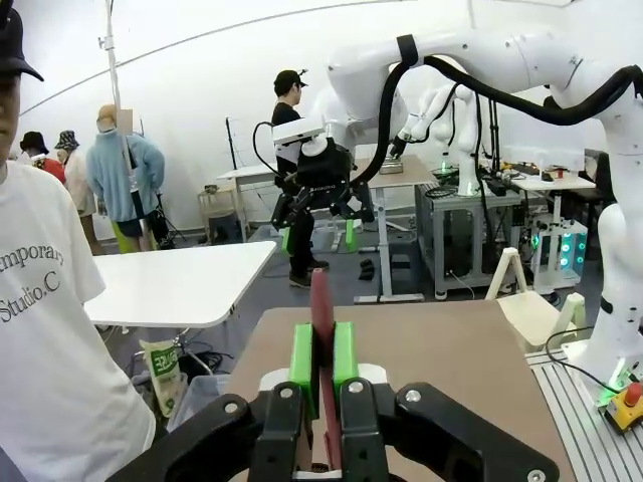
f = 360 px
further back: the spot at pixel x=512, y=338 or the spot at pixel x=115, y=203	The spot at pixel x=115, y=203.
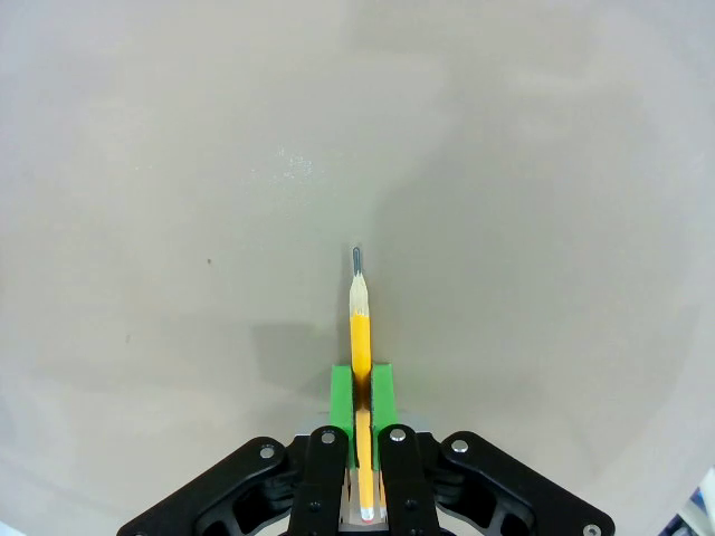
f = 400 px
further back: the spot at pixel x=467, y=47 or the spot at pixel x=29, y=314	The spot at pixel x=29, y=314.
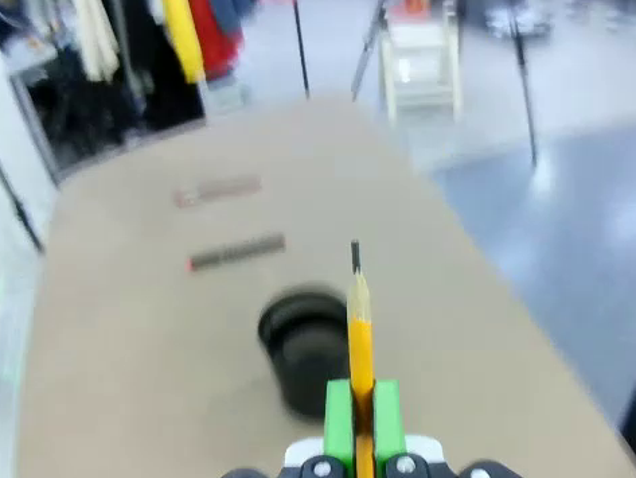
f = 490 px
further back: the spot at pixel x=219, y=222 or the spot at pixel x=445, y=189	The spot at pixel x=445, y=189.
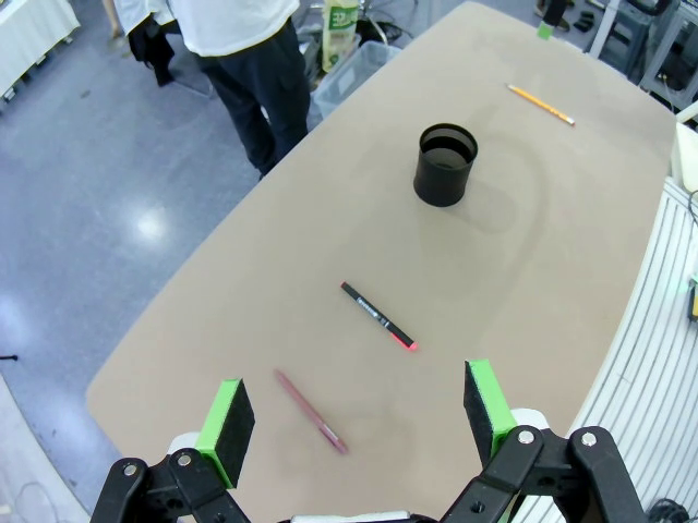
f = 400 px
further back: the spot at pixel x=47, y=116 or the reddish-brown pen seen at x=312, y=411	The spot at pixel x=47, y=116.
